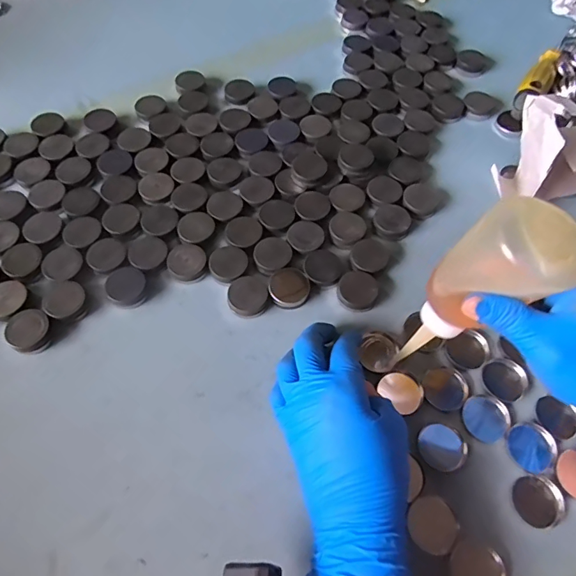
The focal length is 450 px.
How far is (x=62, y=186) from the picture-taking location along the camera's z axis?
1.371 ft

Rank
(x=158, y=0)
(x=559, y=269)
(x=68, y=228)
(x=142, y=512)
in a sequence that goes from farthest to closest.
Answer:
1. (x=158, y=0)
2. (x=68, y=228)
3. (x=142, y=512)
4. (x=559, y=269)

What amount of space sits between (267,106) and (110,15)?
0.29m

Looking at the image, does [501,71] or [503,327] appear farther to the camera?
[501,71]

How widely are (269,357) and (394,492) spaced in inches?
5.40

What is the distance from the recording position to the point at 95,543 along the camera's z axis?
28.5cm

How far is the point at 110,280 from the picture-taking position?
14.50 inches

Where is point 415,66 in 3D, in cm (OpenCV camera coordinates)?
(15.0, -26.2, 52.9)

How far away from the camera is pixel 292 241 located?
15.44 inches

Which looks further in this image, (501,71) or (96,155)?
(501,71)

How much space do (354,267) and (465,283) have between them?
144mm

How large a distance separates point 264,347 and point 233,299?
4.6 cm

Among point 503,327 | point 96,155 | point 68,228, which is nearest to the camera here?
point 503,327

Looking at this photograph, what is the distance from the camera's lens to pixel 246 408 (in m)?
0.33

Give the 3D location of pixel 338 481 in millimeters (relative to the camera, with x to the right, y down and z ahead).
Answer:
(30, 114, 263)

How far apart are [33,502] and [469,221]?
1.362ft

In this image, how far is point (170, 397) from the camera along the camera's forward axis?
1.110 feet

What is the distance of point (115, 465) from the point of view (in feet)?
1.02

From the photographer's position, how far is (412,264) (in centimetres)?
39.8

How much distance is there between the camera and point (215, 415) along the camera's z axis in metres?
0.33

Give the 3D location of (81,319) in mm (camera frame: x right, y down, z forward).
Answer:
(-167, 26, 363)

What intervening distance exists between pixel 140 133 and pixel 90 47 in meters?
0.20

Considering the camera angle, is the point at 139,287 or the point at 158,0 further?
the point at 158,0
